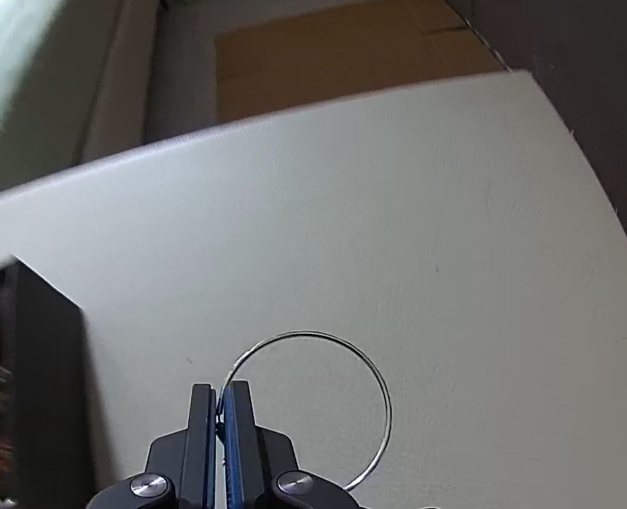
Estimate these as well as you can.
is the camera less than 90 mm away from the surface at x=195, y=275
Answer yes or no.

no

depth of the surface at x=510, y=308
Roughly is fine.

174 mm

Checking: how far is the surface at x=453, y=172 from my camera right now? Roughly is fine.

214 mm

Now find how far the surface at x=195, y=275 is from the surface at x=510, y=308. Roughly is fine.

145 mm

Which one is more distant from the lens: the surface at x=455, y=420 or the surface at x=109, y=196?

the surface at x=109, y=196

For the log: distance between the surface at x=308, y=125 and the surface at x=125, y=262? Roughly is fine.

128 mm

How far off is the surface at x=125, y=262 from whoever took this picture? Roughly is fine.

221 mm

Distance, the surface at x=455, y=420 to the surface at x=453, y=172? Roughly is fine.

118 mm

